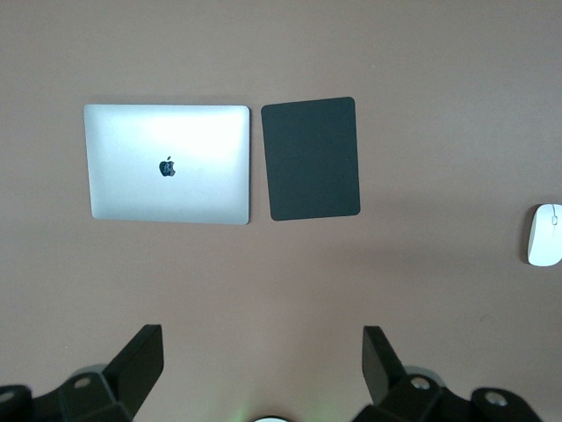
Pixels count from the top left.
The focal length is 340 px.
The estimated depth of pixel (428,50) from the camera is 56.8 centimetres.
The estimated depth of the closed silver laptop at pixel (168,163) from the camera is 62.1 centimetres.
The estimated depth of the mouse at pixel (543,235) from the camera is 58.9 centimetres.
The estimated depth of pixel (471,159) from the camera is 59.5 centimetres.
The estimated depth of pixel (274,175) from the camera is 62.2 centimetres.
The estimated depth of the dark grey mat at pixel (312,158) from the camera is 61.1 centimetres.
